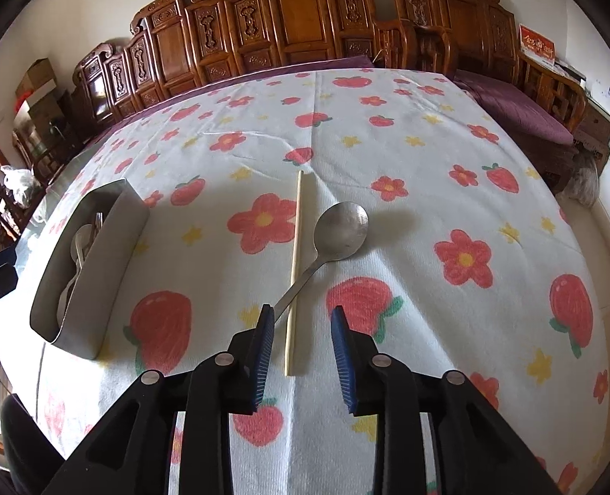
Camera-wise, the point at [127, 317] or the point at [313, 139], which is closer? Answer in a sentence.

Of the point at [127, 317] and the point at [313, 139], the camera is closer to the point at [127, 317].

In terms of distance from the camera, does the point at [108, 172] exceed the point at [243, 61]? Answer yes or no.

No.

How far is the point at [108, 172] away from the point at [313, 139]? Give it in millimeters. Answer in a sentence.

The real-world distance between the point at [108, 172] and the point at [313, 139] is approximately 458 mm.

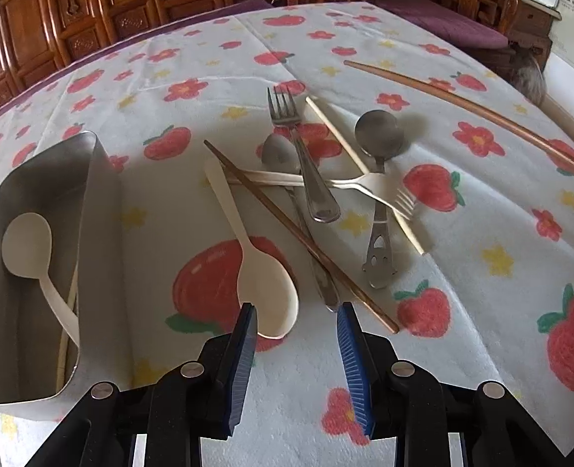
Camera-wise, the point at [318, 7] or the point at [405, 202], which is closer? Answer in a sentence.

Of the point at [318, 7] and the point at [405, 202], the camera is closer to the point at [405, 202].

In terms of distance from the camera, does the point at [412, 39] exceed the point at [263, 390]? Answer yes or no.

Yes.

How far is the point at [412, 39] away from the point at [349, 148]? Give it in millimeters. Answer in a sentence.

The real-world distance between the point at [412, 39] and the point at [349, 148] is approximately 350 mm.

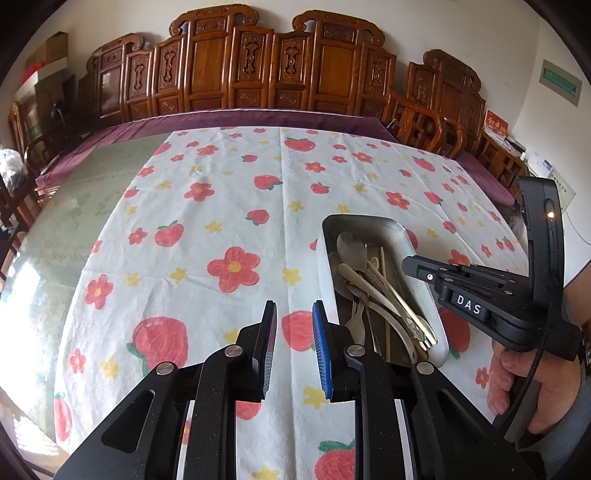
Camera-wise, the point at [214, 193] or the point at [189, 381], which is closer? Answer in a sentence.

Of the point at [214, 193] and the point at [189, 381], the camera is closer to the point at [189, 381].

In terms of distance from the camera, does the point at [471, 132] exceed the point at [394, 74]? Answer yes or no.

Yes.

How far is the point at [439, 394] away from the point at [214, 193]? Give it in millimeters. Answer in a sentence.

The real-world distance between the point at [439, 394] and the point at [214, 193] is approximately 409 mm.

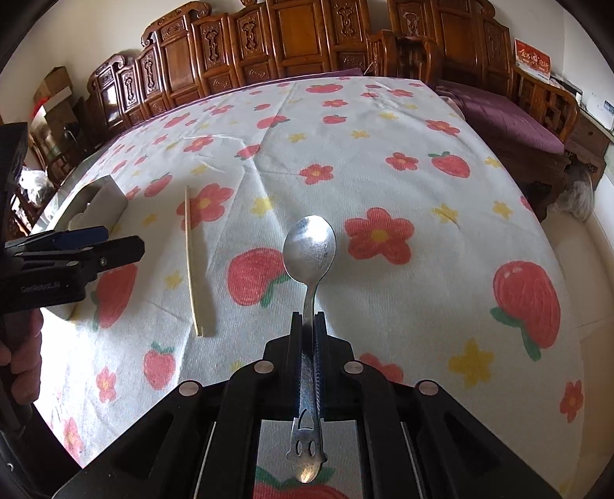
Camera-wise, the point at [468, 389] or the point at [191, 221], which is closer? Answer in a sentence.

Of the point at [468, 389] and the point at [191, 221], the camera is closer to the point at [468, 389].

In terms of distance from the camera, does the point at [220, 138] exceed the point at [220, 324]? Answer yes or no.

Yes.

How far is the point at [216, 393] away from the point at [494, 230]? Give it in millimeters. Answer in a sentence.

The real-world distance between the point at [216, 393] and the point at [494, 230] is approximately 232 mm.

